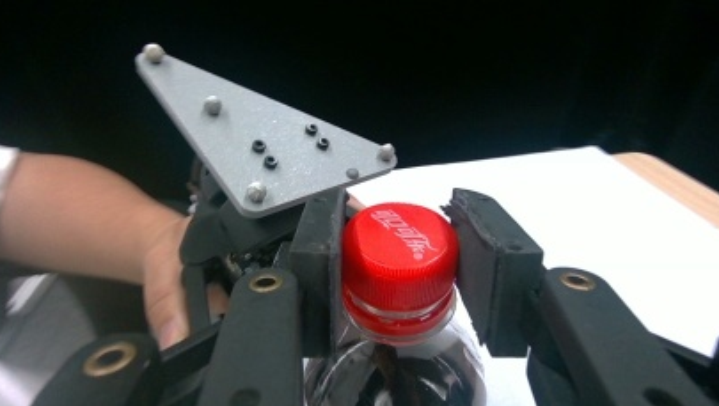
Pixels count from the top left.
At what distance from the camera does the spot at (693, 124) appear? 1230 millimetres.
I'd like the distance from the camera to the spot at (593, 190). 491 millimetres.
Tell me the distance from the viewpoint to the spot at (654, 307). 338 millimetres.
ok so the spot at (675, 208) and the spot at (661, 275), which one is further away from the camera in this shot The spot at (675, 208).
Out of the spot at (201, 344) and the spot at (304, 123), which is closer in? The spot at (201, 344).
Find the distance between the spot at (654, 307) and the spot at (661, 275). 48 millimetres.
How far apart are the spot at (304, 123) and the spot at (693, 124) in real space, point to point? 1570 millimetres.
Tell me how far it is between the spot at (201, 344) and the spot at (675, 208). 561 millimetres.
